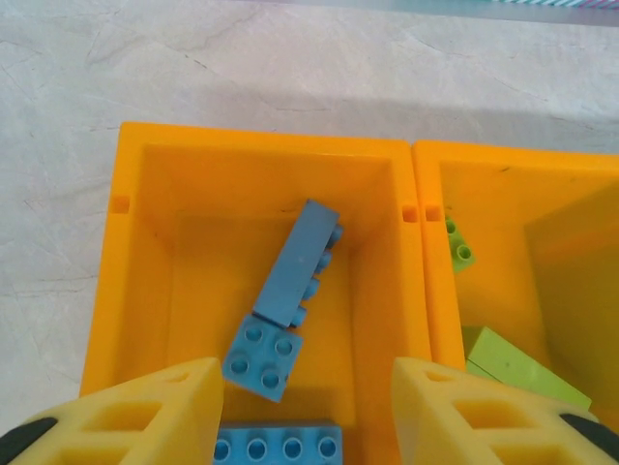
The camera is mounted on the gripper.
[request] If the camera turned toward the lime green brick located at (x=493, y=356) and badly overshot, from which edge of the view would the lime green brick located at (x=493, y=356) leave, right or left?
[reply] left
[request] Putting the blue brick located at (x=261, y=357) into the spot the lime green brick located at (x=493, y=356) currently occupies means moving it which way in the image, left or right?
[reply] right
